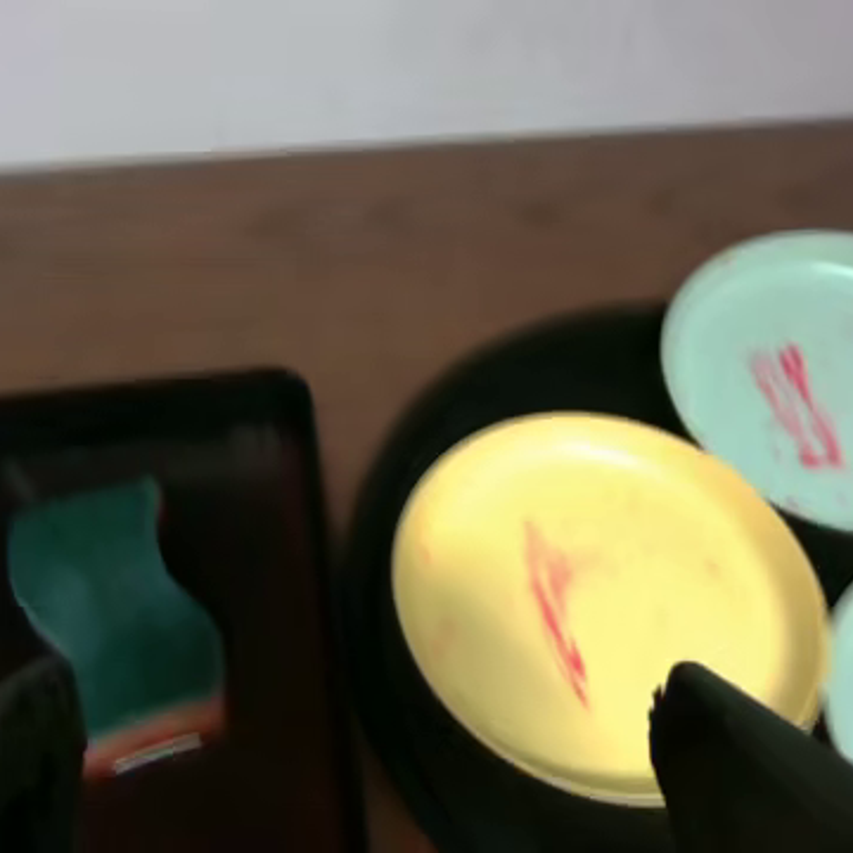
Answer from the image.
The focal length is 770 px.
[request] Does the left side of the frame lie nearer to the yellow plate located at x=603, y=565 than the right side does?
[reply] no
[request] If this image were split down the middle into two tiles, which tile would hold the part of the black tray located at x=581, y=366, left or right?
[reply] right
